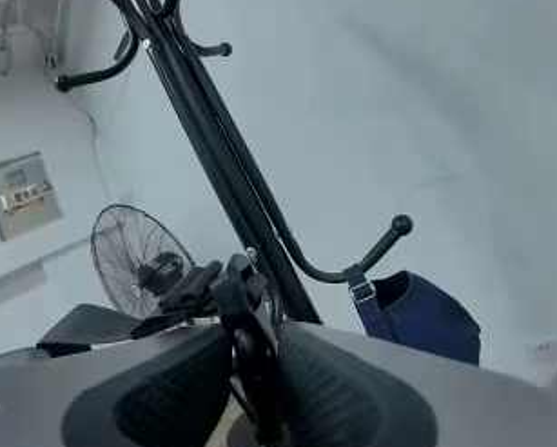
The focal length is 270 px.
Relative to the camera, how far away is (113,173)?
6.170 ft

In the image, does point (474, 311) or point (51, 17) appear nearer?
point (474, 311)

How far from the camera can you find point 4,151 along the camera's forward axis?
1.381 m

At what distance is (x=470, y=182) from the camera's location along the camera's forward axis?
0.631 meters

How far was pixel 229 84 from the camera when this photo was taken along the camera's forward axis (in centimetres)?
93.9

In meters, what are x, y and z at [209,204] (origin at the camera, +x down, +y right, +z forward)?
(-0.089, -0.333, 1.305)

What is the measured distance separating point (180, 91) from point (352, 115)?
600mm

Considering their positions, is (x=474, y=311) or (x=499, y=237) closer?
(x=499, y=237)

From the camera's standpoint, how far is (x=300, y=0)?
2.157ft

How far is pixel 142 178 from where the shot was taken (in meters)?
1.631

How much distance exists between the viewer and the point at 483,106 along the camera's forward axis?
0.542 metres

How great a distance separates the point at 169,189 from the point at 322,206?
95.1 centimetres

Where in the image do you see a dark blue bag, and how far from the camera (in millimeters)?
(418, 313), 261 millimeters

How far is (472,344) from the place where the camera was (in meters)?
0.265

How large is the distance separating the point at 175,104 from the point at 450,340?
0.378 meters

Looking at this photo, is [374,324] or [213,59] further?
[213,59]

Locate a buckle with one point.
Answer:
[253,344]

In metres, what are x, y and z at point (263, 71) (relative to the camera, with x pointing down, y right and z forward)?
(-0.505, -0.042, 0.834)

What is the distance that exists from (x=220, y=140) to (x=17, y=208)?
2.070 m
